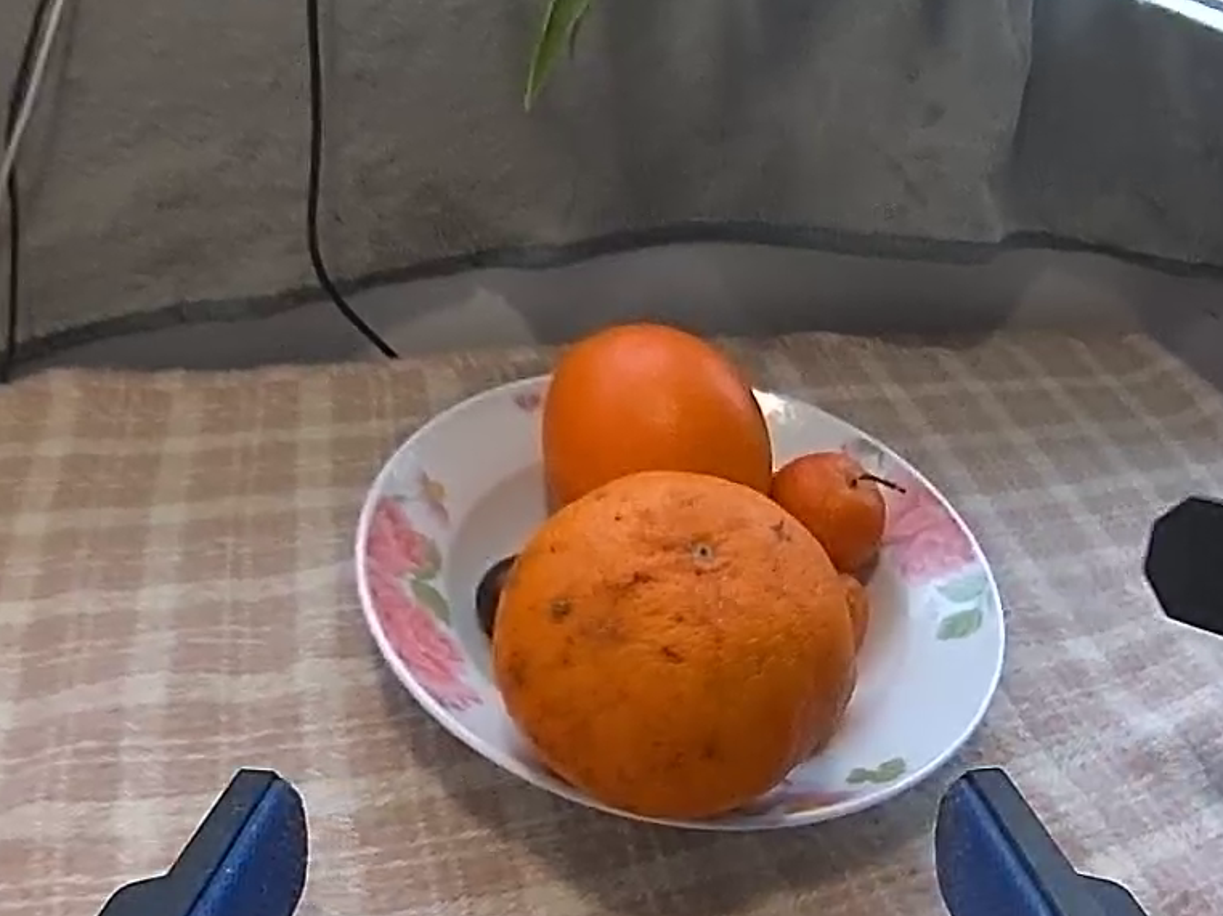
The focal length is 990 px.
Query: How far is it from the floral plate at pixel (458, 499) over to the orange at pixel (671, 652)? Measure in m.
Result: 0.129 metres
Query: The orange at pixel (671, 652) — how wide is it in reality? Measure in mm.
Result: 69 millimetres
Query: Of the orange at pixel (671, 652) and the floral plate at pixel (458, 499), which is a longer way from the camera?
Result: The floral plate
